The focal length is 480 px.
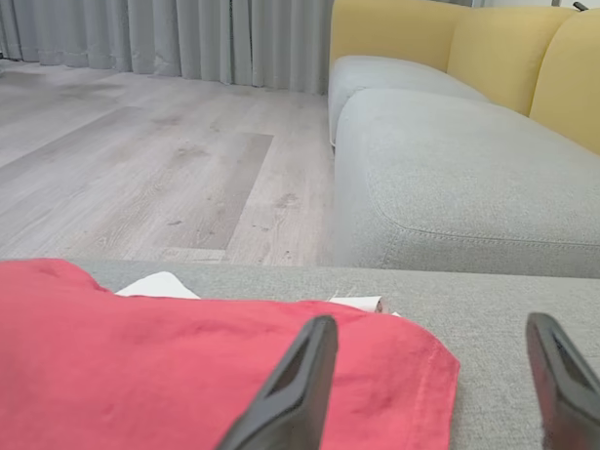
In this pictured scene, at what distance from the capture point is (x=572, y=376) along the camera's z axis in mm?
74

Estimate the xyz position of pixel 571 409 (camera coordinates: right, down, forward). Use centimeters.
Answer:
(4.4, 3.0, 6.8)

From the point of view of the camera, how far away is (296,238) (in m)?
1.267

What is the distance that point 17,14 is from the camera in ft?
11.259

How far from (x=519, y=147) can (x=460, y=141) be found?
0.109 m

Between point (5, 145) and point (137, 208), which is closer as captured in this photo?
point (137, 208)

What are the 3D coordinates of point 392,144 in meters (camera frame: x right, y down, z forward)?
(0.155, -0.135, 0.812)

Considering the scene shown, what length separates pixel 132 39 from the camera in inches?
136.41

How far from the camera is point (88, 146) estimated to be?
75.83 inches

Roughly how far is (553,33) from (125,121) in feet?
5.732

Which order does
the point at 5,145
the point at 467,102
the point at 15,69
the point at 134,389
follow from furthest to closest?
the point at 15,69
the point at 5,145
the point at 467,102
the point at 134,389

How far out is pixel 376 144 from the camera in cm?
84.5

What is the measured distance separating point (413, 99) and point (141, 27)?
2.642 m

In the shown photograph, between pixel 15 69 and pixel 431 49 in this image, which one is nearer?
pixel 431 49

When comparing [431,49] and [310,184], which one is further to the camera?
[431,49]

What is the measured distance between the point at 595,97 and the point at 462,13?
1615 mm

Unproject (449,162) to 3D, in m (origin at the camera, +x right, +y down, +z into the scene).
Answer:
(0.220, -0.096, 0.701)

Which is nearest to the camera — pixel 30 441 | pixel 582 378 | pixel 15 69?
pixel 582 378

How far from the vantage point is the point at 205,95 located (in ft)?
9.955

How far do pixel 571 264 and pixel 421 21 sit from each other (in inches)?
92.15

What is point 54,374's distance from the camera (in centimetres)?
17.5

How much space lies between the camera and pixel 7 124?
212.7cm

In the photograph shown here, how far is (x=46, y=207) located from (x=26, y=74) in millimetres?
2018
